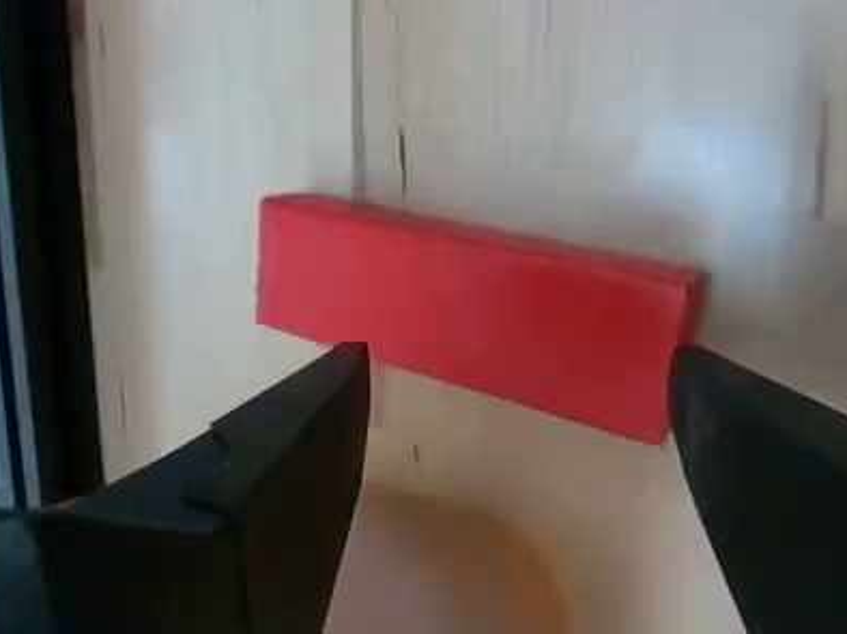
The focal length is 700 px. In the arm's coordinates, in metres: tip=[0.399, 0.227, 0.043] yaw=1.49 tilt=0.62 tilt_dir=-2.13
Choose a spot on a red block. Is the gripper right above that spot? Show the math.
Red block: at (476, 310)
Going straight down, the gripper lands at: (562, 357)
Offset right in the image ≈ -0.016 m
Offset up in the image ≈ 0.007 m
Image right, in the arm's axes = (cos(yaw), sin(yaw)) = (cos(1.49), sin(1.49)) = (0.081, 0.997)
Image up, in the arm's axes = (-sin(yaw), cos(yaw)) = (-0.997, 0.081)
Move = offset right * image right + offset up * image up = -0.016 * (0.081, 0.997) + 0.007 * (-0.997, 0.081) = (-0.008, -0.015) m
Target = tip + move = (0.399, 0.227) + (-0.008, -0.015) = (0.391, 0.212) m
Length of the move = sqrt((-0.008)^2 + (-0.015)^2) = 0.017 m
Lined up (within 0.02 m)? 0.017 < 0.02, so yes
